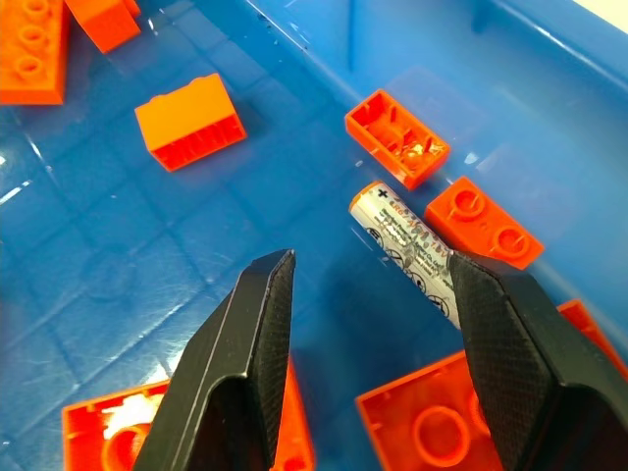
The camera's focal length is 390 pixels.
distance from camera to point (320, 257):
13.5 centimetres
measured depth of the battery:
12.1 centimetres
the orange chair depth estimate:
Not in the image
